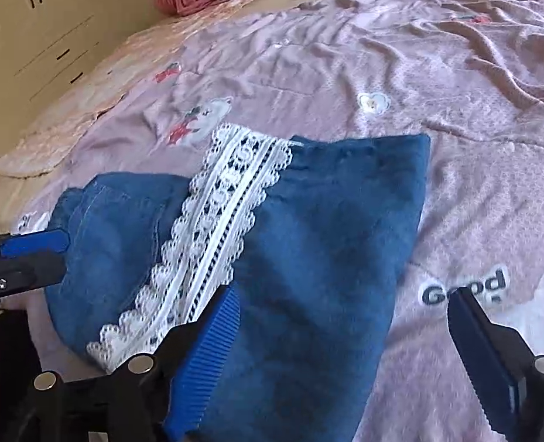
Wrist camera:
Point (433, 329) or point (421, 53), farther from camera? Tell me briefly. point (421, 53)
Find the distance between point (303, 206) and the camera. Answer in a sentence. I'd say 0.230 m.
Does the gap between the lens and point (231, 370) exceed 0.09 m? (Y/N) Y
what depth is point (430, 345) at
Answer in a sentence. The depth is 0.156 m.
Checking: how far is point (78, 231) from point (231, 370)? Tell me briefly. Looks like 0.202 m.
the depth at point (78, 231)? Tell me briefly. Around 0.296 m.
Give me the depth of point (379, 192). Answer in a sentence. It's about 0.205 m away.
